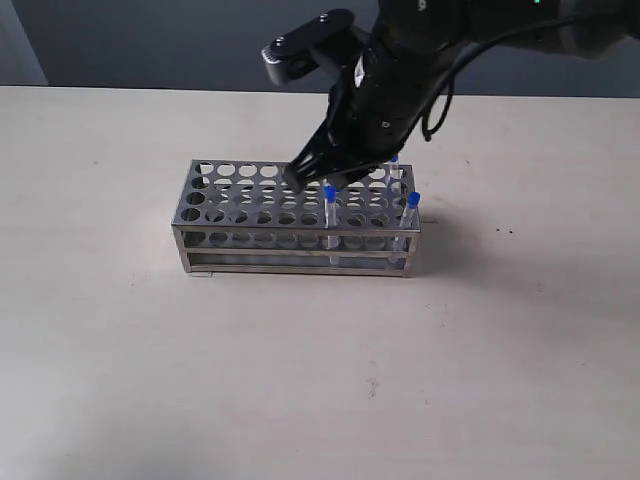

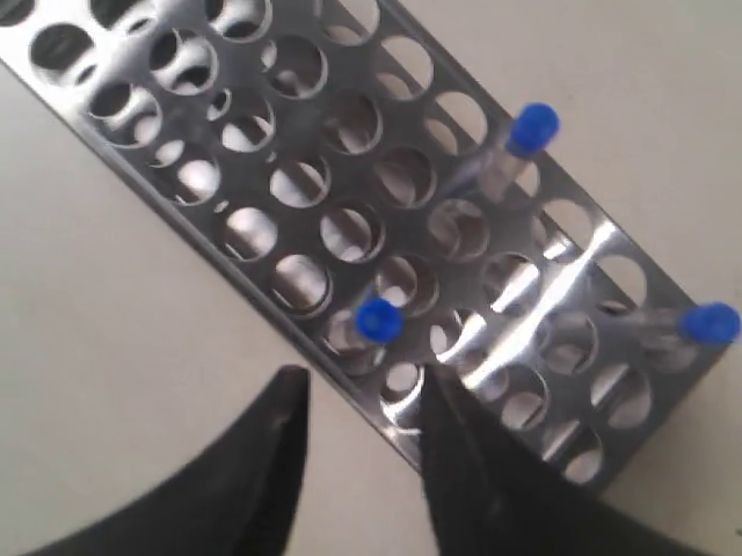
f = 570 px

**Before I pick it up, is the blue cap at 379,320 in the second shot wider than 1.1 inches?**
No

